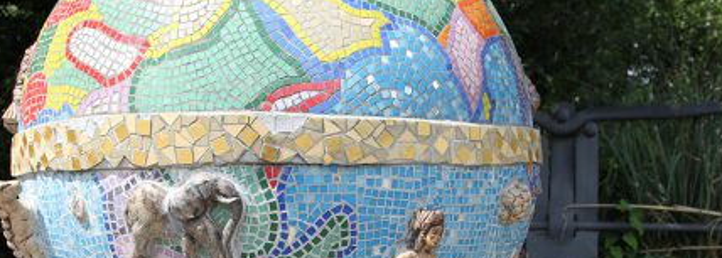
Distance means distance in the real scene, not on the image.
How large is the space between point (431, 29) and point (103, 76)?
0.84 metres

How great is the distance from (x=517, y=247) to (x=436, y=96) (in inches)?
25.5

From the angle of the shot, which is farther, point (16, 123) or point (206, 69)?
point (16, 123)

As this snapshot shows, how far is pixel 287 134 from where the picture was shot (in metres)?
2.27

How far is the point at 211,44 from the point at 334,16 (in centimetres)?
31

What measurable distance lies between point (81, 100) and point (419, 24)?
34.6 inches

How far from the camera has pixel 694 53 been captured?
9.76 metres

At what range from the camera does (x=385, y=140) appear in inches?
91.9

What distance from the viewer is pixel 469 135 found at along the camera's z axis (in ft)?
8.13

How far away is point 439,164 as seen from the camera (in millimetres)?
2420

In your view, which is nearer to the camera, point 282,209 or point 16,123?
point 282,209

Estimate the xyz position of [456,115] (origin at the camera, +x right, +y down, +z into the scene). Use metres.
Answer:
(0.24, -0.03, 2.47)

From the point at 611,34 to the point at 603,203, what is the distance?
1456 millimetres

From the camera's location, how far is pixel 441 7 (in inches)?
102

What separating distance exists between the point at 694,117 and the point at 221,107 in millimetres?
4111

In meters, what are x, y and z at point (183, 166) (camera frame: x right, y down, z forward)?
(-0.42, 0.09, 2.29)

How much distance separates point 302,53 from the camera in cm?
234

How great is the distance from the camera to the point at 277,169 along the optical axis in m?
2.29

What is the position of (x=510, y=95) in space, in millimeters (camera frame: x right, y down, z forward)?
(409, -92, 2697)

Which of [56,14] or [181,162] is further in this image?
[56,14]

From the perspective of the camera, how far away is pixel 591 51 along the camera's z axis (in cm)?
691
